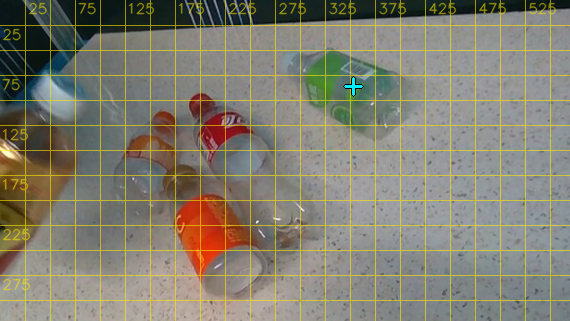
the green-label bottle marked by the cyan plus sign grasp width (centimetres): 6.5
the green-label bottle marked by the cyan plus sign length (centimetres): 16.0
